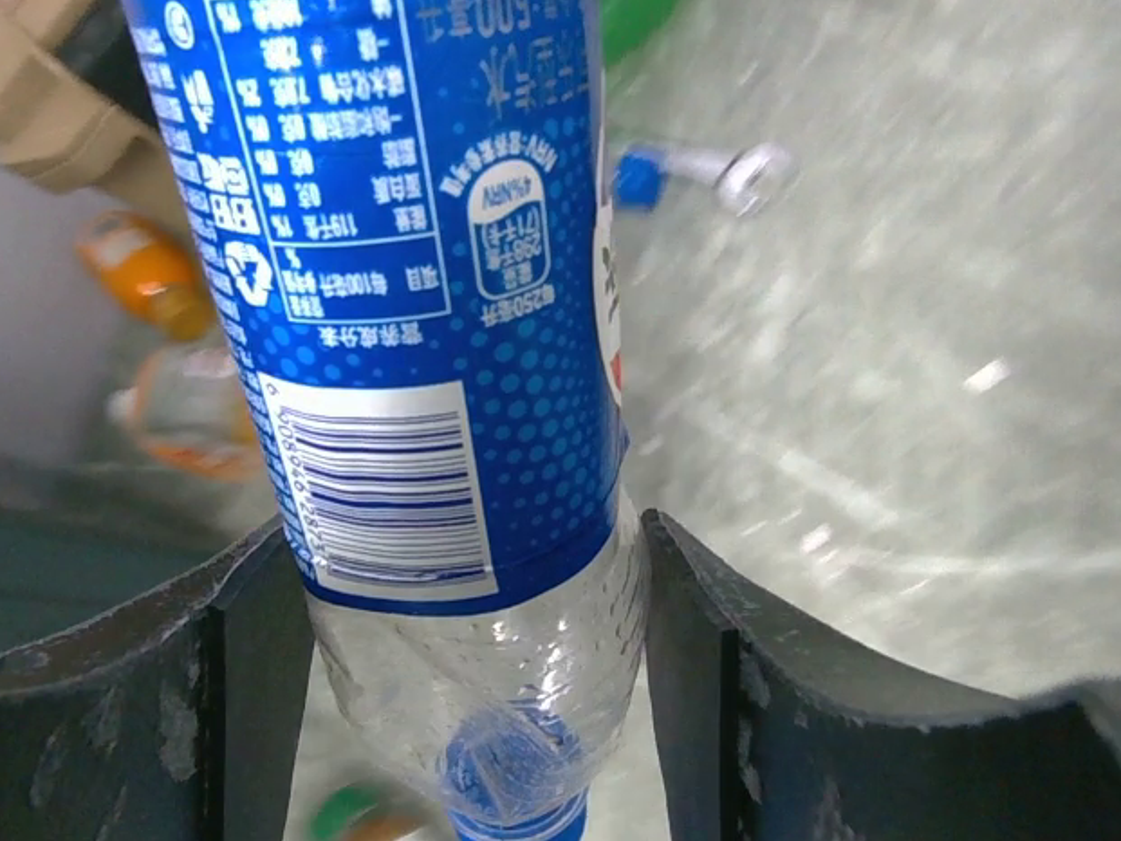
**Question:** Which way along the image's horizontal axis does the blue cap at (639, 168) need to go to meet the orange bottle? Reply with left or right.
**Answer:** left

**Question:** Is the orange bottle narrow enough to fit in the gripper, which opens to 3cm? Reply YES or NO.
**Answer:** NO

